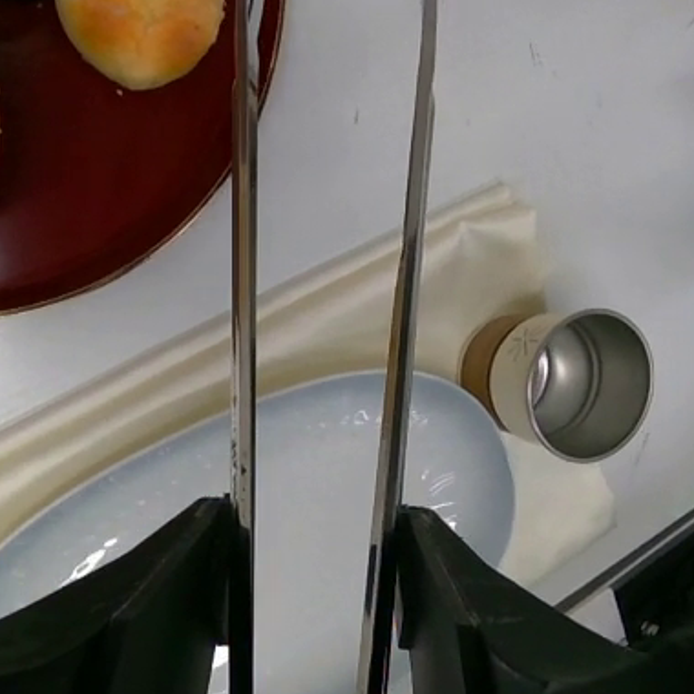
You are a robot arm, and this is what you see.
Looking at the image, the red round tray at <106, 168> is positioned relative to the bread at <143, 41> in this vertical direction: down.
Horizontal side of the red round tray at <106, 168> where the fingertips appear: right
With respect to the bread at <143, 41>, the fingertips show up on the right side of the frame.
